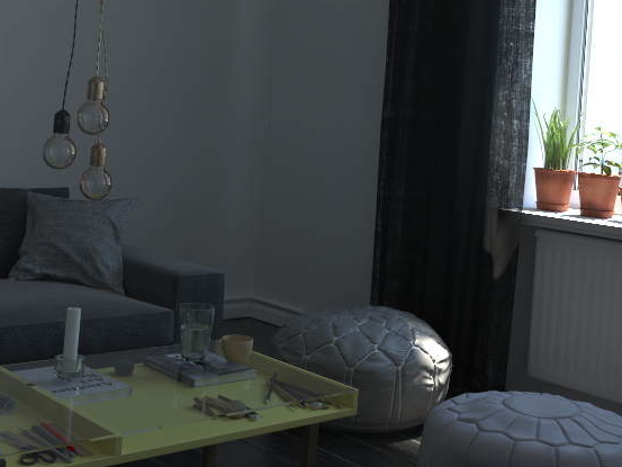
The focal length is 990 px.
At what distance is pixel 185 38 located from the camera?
4.89m

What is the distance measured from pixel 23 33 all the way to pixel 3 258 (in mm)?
1040

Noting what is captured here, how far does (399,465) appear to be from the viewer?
3318mm

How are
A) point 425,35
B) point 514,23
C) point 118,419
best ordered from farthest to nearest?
point 118,419
point 425,35
point 514,23

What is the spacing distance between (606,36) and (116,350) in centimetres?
246

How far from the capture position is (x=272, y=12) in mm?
5228

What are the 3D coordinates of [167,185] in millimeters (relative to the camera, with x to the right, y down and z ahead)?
(-713, -243, 4955)

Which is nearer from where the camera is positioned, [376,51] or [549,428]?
[549,428]

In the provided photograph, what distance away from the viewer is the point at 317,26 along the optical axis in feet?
16.3

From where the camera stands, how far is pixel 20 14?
4.31m

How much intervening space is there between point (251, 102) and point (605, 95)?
1.87m

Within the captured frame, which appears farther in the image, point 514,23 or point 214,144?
point 214,144

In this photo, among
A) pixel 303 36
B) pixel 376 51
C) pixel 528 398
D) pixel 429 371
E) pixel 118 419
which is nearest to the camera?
pixel 528 398

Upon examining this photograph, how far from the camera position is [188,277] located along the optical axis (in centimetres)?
371

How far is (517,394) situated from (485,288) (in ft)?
4.31

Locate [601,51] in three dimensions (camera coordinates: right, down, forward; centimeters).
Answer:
(129, -80, 430)

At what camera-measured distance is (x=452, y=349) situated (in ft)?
13.7

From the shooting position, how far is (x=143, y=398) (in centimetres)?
1091

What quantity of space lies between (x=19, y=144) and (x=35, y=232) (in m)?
0.63

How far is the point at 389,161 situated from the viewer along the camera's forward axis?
4.45 metres

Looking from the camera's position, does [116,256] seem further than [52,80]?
No

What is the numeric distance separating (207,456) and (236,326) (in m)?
2.17

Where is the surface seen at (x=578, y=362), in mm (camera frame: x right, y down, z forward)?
(1040, 495, 3929)
